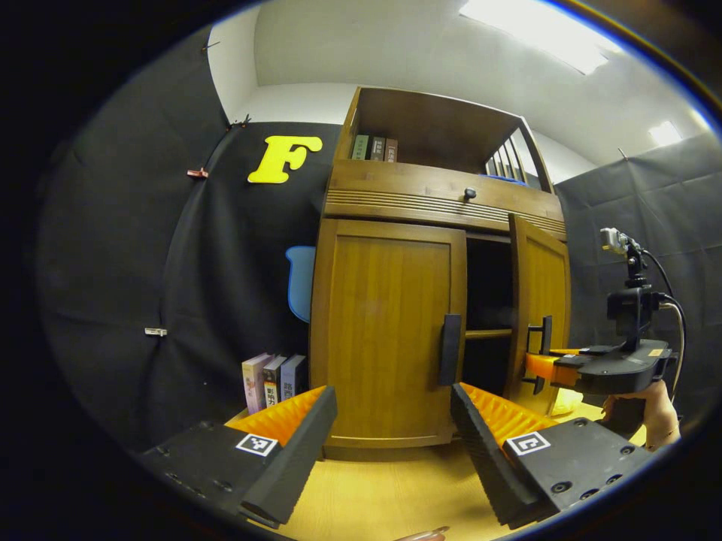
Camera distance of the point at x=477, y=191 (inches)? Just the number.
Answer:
18.3
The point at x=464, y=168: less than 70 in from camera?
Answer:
Yes.
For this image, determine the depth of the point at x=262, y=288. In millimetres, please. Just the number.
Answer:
851
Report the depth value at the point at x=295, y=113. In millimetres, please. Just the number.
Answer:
1056
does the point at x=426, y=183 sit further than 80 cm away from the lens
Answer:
No.
